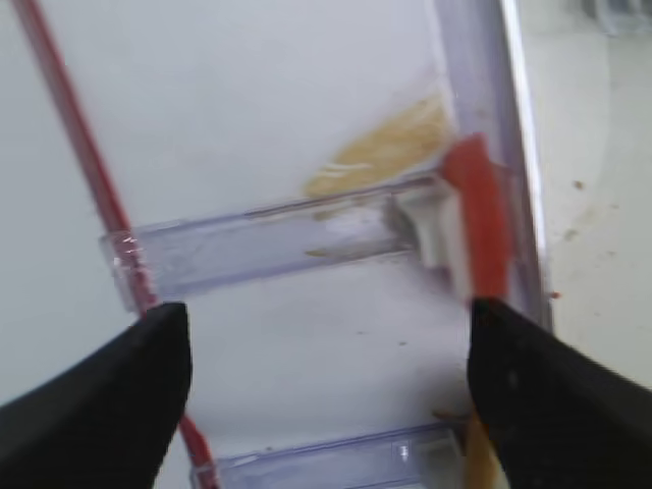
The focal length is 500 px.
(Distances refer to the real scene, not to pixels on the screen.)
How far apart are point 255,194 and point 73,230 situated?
0.085 meters

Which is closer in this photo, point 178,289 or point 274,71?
point 274,71

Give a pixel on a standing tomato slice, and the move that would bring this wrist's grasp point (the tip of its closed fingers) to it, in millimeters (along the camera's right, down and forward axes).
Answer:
(480, 224), offset (54, -27, 58)

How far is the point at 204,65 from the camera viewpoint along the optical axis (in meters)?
0.211

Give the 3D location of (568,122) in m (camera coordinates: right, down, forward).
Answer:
(0.107, -0.044, 0.222)

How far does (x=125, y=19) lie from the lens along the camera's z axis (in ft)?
0.673

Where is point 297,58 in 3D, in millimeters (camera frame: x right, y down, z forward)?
(-12, -69, 211)

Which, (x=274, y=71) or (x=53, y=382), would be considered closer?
(x=53, y=382)

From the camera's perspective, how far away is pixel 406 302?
0.247m

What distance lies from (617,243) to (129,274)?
0.233 meters

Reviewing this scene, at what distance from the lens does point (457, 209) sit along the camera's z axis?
0.182 metres

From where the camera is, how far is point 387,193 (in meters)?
0.230

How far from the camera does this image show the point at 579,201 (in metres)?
0.233

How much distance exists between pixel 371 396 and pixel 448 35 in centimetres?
18.0

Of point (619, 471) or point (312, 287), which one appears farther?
point (312, 287)

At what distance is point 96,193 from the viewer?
0.226 m

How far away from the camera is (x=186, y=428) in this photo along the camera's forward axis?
267 mm

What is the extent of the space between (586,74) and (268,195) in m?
0.148
